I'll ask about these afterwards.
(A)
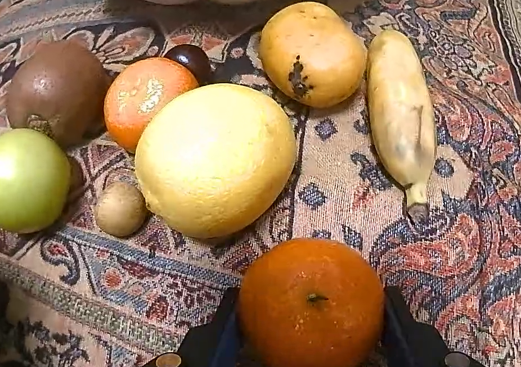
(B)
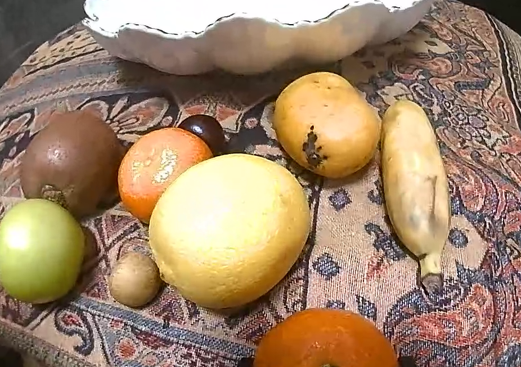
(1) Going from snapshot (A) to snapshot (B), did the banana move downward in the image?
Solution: Yes.
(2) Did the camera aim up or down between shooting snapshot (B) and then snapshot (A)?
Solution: Down.
